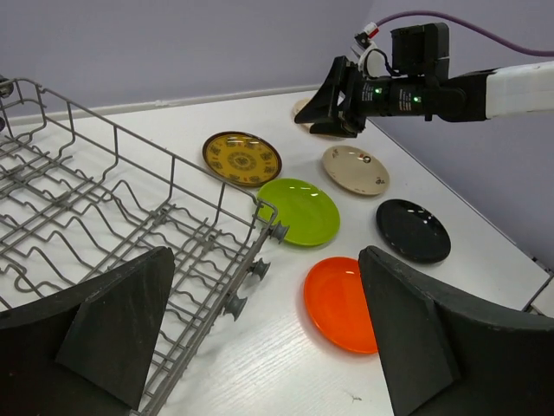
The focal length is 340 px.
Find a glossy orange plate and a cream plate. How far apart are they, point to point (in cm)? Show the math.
Glossy orange plate: at (335, 302), depth ≈ 48.6 cm
Cream plate: at (355, 169), depth ≈ 72.8 cm
Gap in the image plane ≈ 23.7 cm
Depth gap = 72.8 - 48.6 = 24.2 cm
Distance = sqrt(gap in the image plane^2 + depth gap^2) = sqrt(23.7^2 + 24.2^2) = 33.9 cm
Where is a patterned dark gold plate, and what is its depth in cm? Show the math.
Pixel: (239, 156)
Edge pixels: (207, 140), (276, 175)
Size in pixels = sqrt((276 - 207)^2 + (175 - 140)^2) = 77 px
True size ≈ 14.8 cm
Depth = focal length * true size / size in pixels = 340 * 14.8 / 77 = 65.4 cm
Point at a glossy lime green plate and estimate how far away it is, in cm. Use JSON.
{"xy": [308, 211], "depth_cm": 60.0}
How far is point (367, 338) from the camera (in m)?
0.46
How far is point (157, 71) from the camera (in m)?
0.67
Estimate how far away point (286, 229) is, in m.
0.44
